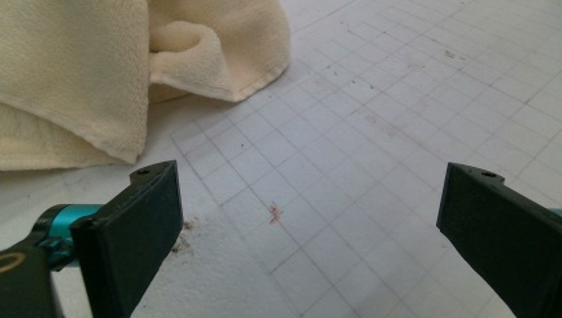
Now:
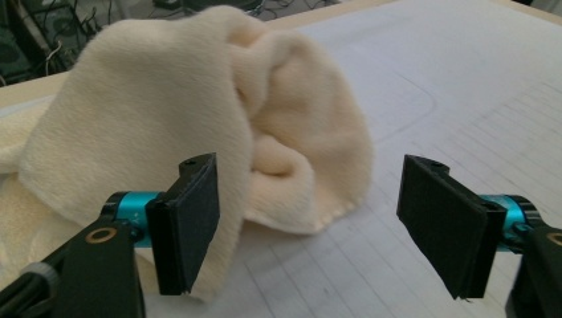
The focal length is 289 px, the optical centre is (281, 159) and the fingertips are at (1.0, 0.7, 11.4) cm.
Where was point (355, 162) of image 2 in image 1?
[268, 33]
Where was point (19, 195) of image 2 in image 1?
out of view
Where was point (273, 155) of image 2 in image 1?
[180, 31]
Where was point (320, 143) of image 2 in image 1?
[232, 20]
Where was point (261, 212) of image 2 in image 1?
[165, 74]
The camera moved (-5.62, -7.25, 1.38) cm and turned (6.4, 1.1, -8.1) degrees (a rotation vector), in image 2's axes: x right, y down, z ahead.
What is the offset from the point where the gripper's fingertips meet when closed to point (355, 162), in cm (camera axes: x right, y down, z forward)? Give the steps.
Match in image 1: (268, 33)
Lens distortion: small
Without the rotation = (268, 33) rotated by (-6.4, -1.1, 8.1) degrees = (278, 69)
Disparity in y = 69 − 162 = -93 px
Pixels from centre = 69 − 159 = -90 px
Depth = (focal length × move down − pixels from centre × move ahead) ÷ disparity = (289 × (-7.25) − (-90) × 1.38) ÷ (-93) = (-2095.25 − (-124.2)) ÷ (-93) = -1971.05 ÷ (-93) = 21.2 cm
Right of the camera = (x − centre x) × depth ÷ focal length = (355 − 281) × 21.2 ÷ 289 = 5.4 cm
Down from the camera = (y − centre y) × depth ÷ focal length = (162 − 159) × 21.2 ÷ 289 = 0.2 cm
Offset = (right, down, depth) − fingertips = (5.4, 0.2, 21.2) − (1.0, 0.7, 11.4) = (4.4, -0.5, 9.8) cm
Between the fingers? no
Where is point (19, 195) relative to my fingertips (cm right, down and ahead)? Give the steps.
Match in image 1: out of view, so can't triangulate
Estimated depth ≈ 19.7 cm
Right of the camera ≈ -18.1 cm
Down from the camera ≈ 2.5 cm
Offset = (right, down, depth) − fingertips = (-18.1, 2.5, 19.7) − (1.0, 0.7, 11.4) = (-19.1, 1.8, 8.3) cm
Between the fingers? no
